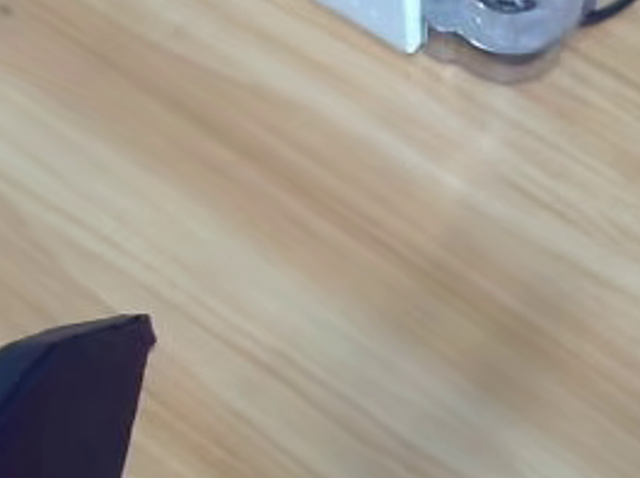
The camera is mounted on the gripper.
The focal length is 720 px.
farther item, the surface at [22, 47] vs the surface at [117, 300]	the surface at [22, 47]
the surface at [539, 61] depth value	37.3 cm
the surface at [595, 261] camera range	34.4 cm
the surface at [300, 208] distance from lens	38.0 cm
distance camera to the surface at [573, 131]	37.1 cm
